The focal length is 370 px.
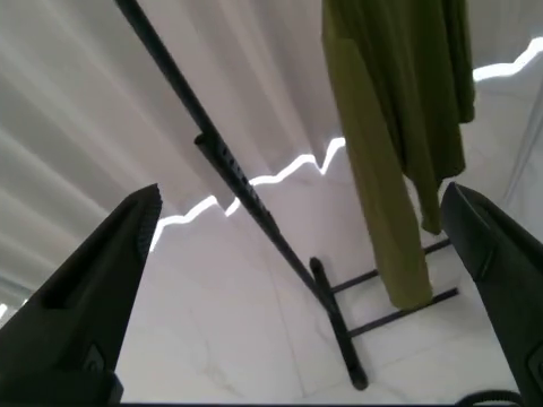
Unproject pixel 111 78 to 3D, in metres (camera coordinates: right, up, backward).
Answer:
(-0.484, 0.379, -1.101)

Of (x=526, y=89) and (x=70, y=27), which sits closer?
(x=70, y=27)

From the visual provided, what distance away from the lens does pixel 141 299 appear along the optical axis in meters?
1.41

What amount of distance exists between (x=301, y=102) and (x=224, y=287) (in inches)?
28.32

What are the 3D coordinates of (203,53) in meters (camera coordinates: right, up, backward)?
(-0.210, 0.462, -1.122)

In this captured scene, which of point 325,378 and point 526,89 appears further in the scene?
point 526,89

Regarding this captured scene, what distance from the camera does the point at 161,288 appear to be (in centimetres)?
141.5

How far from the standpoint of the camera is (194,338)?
1229 millimetres

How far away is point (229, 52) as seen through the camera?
1.13m

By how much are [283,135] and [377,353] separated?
83.3cm

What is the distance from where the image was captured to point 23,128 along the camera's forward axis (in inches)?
44.61

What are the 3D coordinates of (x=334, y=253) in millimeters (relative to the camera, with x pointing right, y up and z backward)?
(209, -168, -1215)

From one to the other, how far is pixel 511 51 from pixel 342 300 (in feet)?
3.81

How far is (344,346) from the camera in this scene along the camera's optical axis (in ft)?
3.27

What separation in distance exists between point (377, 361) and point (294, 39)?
98.0 cm

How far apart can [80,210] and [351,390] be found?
3.753 feet

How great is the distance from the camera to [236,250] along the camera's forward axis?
4.563 feet

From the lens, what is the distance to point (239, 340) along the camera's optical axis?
1.16 metres

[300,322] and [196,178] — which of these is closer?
[300,322]

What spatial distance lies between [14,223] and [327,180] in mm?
1192

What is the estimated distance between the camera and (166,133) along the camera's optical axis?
1.26m
